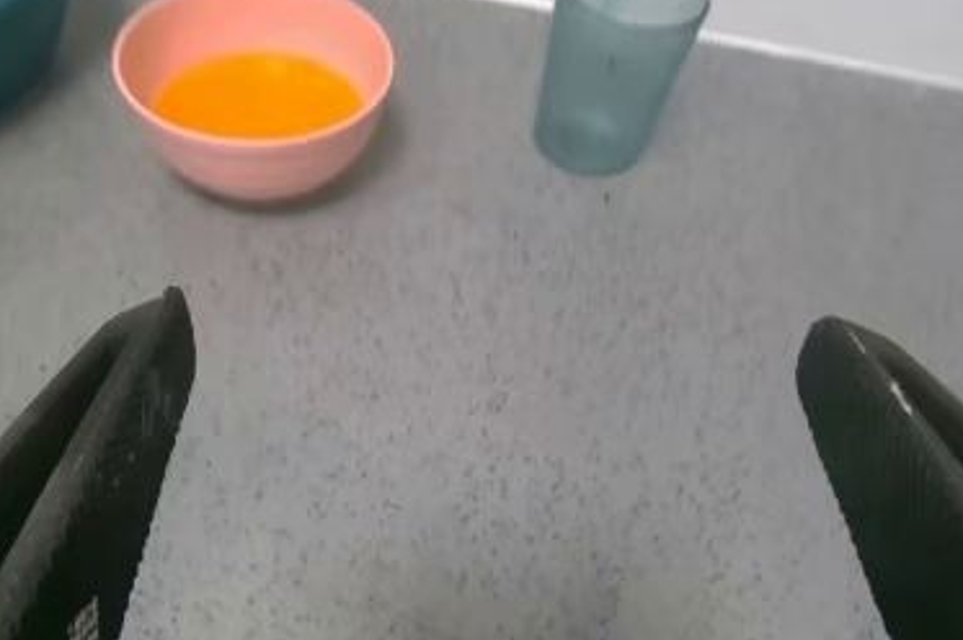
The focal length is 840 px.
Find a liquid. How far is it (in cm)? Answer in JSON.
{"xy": [251, 91], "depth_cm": 50.5}
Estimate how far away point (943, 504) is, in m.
0.09
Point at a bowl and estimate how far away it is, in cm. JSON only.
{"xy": [179, 138], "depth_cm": 41.4}
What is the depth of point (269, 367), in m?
0.42
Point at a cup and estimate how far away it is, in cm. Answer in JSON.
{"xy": [615, 60], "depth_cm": 45.3}
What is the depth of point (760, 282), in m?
0.48
